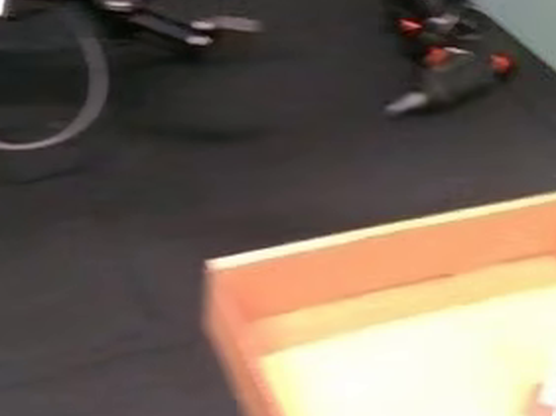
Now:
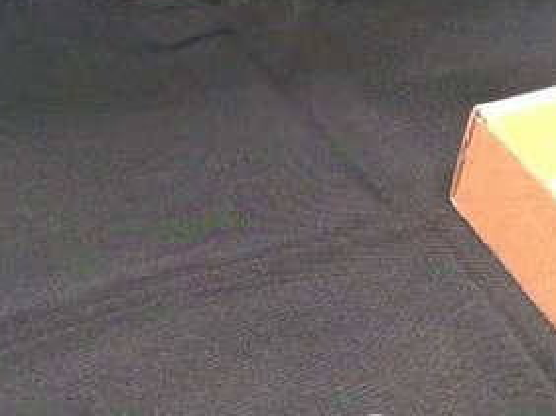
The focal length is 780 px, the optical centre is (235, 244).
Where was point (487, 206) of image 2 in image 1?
[219, 333]
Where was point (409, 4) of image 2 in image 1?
[230, 153]
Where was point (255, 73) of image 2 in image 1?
[88, 208]
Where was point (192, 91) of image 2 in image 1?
[35, 221]
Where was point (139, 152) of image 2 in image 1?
out of view
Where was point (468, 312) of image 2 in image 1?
[190, 413]
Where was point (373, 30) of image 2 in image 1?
[194, 175]
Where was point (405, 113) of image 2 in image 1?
[196, 248]
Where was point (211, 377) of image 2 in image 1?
out of view
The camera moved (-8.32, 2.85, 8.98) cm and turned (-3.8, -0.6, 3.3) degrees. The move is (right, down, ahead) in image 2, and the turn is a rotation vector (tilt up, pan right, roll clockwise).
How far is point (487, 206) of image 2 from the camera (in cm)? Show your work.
Match in image 1: (219, 333)
Lens distortion: small
Corrected for the turn = (219, 333) rotated by (3.8, 0.6, -3.3) degrees = (231, 281)
Parallax in x = 231 − 487 = -256 px
Pixels from centre = 231 − 235 = -4 px
Depth = (focal length × move right − pixels from centre × move ahead) ÷ parallax = (780 × (-8.32) − (-4) × 8.98) ÷ (-256) = (-6489.6 − (-35.92)) ÷ (-256) = -6453.68 ÷ (-256) = 25.2 cm
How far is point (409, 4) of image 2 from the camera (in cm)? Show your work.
Match in image 1: (230, 153)
Lens distortion: small
Corrected for the turn = (230, 153) rotated by (3.8, 0.6, -3.3) degrees = (231, 100)
Parallax in x = 231 − 409 = -178 px
Pixels from centre = 231 − 235 = -4 px
Depth = (focal length × move right − pixels from centre × move ahead) ÷ parallax = (780 × (-8.32) − (-4) × 8.98) ÷ (-178) = (-6489.6 − (-35.92)) ÷ (-178) = -6453.68 ÷ (-178) = 36.3 cm
